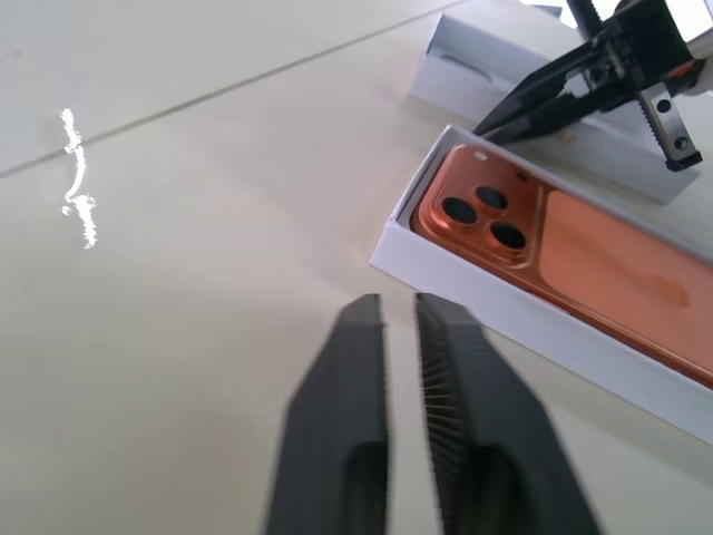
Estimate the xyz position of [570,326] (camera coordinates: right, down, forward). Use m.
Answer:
(0.074, 0.019, 0.152)

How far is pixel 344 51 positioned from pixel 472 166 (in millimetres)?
169

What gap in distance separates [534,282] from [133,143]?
166 millimetres

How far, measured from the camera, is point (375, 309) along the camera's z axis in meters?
0.091

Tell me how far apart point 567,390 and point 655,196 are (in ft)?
0.656

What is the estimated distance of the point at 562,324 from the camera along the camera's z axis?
0.153 metres

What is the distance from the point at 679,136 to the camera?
213mm

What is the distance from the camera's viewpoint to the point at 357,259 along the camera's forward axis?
0.562 feet

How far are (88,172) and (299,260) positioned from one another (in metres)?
0.085

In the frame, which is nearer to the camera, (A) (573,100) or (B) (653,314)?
(B) (653,314)

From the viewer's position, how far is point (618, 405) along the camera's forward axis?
15.8 centimetres

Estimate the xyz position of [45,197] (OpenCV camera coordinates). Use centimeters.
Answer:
(-10.6, -2.5, 14.8)

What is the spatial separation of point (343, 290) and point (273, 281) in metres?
0.025

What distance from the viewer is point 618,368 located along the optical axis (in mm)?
154

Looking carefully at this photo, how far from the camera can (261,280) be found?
14.9 centimetres

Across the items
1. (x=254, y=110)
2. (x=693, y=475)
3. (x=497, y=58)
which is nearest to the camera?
(x=693, y=475)

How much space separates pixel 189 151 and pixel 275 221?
53 millimetres

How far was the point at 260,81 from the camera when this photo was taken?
0.798 ft

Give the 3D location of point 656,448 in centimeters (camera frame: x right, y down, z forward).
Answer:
(10.3, 6.1, 15.0)

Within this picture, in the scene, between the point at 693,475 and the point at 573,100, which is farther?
the point at 573,100

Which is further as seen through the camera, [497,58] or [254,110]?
[497,58]

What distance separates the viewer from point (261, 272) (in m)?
0.152

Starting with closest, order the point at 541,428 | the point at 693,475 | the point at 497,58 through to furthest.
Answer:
1. the point at 541,428
2. the point at 693,475
3. the point at 497,58
